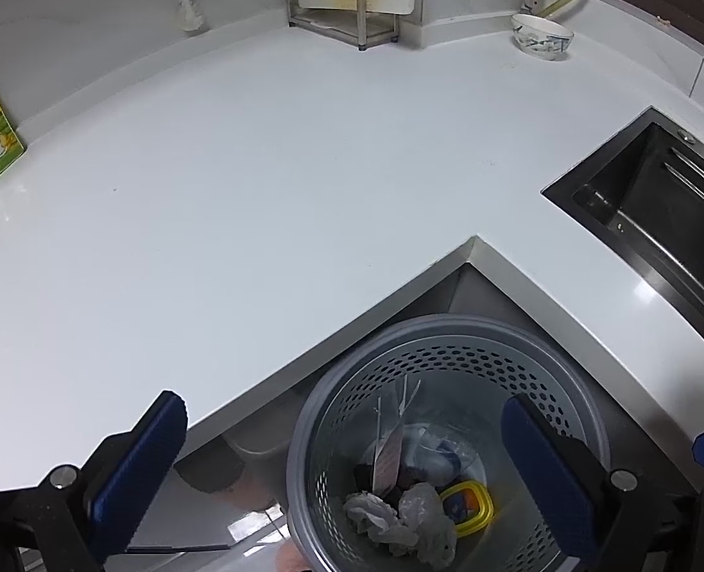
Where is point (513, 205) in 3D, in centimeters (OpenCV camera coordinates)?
(14.3, -7.1, 32.4)

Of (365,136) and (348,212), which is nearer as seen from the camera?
(348,212)

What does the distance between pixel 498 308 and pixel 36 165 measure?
62.4 cm

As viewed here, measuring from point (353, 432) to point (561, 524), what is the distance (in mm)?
348

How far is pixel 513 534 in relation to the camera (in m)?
0.343

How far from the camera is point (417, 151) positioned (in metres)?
0.370

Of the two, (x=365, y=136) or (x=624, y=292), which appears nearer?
(x=624, y=292)

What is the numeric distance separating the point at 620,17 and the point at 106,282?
2.870 feet

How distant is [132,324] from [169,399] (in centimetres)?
20.2

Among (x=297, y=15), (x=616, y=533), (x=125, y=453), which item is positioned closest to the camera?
(x=616, y=533)

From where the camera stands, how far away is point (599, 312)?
0.259 meters

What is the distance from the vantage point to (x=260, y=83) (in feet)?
1.558

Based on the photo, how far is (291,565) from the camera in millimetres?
761

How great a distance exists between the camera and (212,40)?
0.565 m

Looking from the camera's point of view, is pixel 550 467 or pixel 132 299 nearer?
pixel 550 467

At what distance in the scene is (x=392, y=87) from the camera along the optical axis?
45.4cm

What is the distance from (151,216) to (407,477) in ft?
1.438

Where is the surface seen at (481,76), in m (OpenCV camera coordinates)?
(0.187, -0.300, 0.485)

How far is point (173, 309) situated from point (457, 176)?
27.0cm

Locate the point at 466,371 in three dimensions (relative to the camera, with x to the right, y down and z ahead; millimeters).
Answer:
(119, 88, 389)

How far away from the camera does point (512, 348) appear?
33.1 cm

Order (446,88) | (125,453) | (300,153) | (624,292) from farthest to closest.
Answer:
(446,88) → (300,153) → (624,292) → (125,453)

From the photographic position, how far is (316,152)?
0.371 m
